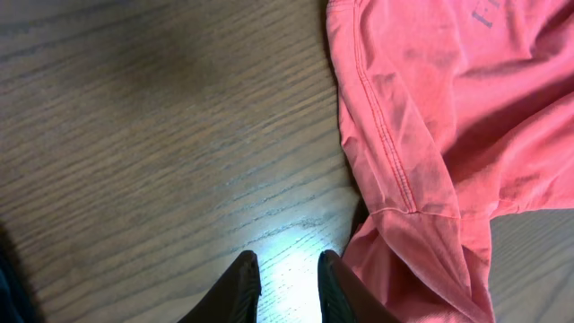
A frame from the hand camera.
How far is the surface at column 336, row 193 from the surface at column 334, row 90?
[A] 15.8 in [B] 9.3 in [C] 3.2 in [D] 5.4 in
C
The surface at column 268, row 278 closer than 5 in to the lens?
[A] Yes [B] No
B
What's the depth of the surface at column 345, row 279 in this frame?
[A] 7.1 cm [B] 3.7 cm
A
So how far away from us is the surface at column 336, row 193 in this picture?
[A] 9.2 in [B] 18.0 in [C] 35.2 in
A
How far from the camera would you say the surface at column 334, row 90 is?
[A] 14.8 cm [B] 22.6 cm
B
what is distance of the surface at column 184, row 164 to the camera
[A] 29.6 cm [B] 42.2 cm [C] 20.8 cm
C
